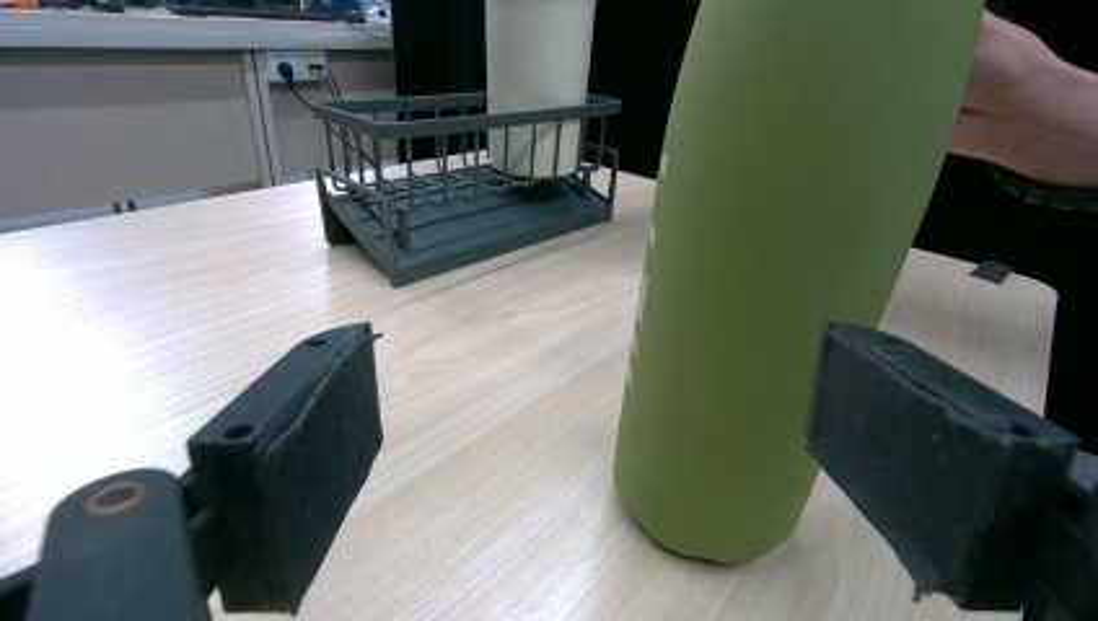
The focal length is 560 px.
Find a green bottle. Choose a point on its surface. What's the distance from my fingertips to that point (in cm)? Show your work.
Where the fingertips would meet: pixel (596, 348), depth: about 11.4 cm
Green bottle: pixel (822, 89), depth: about 11.9 cm
Ahead = object depth - fingertip depth = 11.9 - 11.4 = 0.5 cm
Right of the fingertips: about 4.9 cm
Down from the fingertips: about -5.5 cm
Distance = sqrt(ahead^2 + right^2 + down^2) = sqrt(0.5^2 + 4.9^2 + (-5.5)^2) = 7.4 cm
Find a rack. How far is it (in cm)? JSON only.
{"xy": [444, 210], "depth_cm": 42.3}
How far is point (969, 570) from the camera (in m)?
0.066
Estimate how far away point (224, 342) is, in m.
0.296
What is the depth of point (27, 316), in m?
0.306
